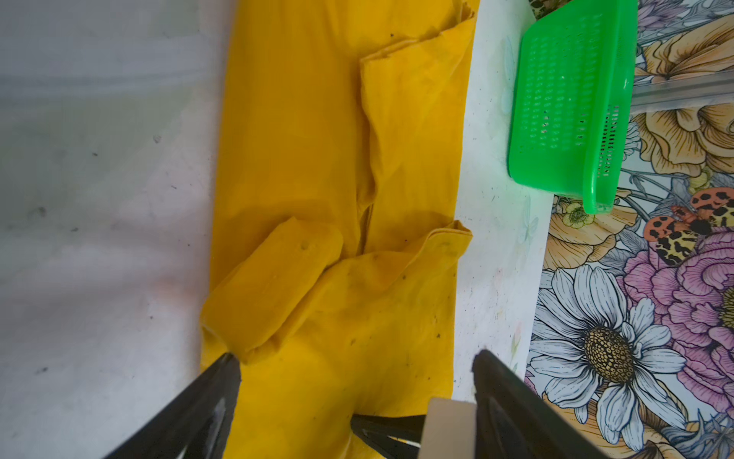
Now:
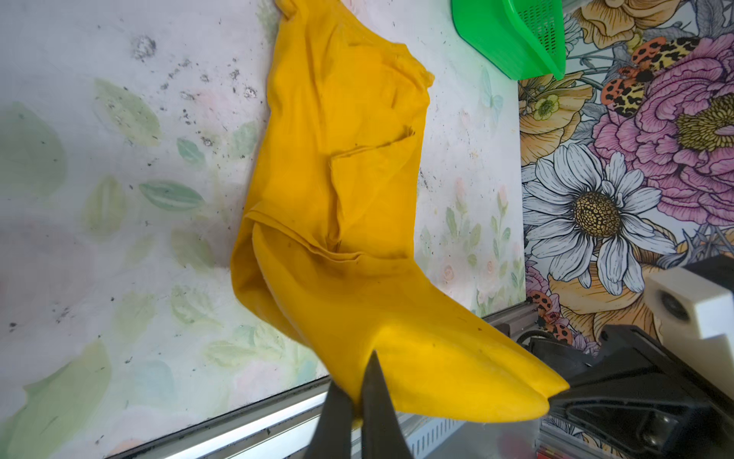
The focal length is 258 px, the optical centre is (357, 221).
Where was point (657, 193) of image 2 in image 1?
[681, 360]
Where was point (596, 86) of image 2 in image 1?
[641, 214]
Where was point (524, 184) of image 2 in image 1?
[537, 288]
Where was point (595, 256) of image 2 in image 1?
[598, 396]
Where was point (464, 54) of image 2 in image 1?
[510, 197]
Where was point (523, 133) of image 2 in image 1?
[549, 235]
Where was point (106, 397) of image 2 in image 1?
out of view
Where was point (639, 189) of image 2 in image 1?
[662, 348]
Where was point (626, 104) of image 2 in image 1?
[671, 250]
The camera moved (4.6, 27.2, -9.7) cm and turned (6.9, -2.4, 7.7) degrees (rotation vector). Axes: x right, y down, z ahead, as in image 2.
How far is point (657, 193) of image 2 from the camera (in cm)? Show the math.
Match in image 1: (681, 360)
Lens distortion: small, but non-square pixels can throw off triangulation
Depth ~ 53.1 cm
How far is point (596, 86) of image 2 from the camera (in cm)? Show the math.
Match in image 1: (641, 214)
Lens distortion: small, but non-square pixels can throw off triangulation
Depth ~ 61.6 cm
